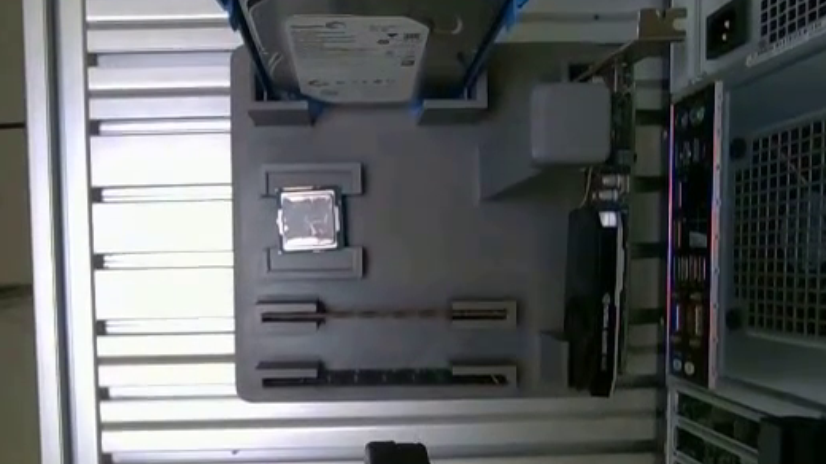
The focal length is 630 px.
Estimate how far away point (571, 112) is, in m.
0.225
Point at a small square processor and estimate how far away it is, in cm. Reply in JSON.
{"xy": [307, 218], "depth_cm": 35.1}
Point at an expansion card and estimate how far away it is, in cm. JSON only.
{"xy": [593, 302], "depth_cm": 30.1}
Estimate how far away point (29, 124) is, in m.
0.357
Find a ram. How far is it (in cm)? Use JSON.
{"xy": [383, 374], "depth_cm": 36.6}
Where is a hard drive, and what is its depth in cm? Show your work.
Position in the image: (367, 37)
Edge pixels: (226, 8), (518, 10)
Size in pixels = √((518 − 226)² + (10 − 8)²) = 292 px
Physical size ≈ 10.9 cm
Distance from the camera = focal length × physical size ÷ size in pixels = 630 × 10.9 ÷ 292 = 23.5 cm
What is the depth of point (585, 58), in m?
0.365
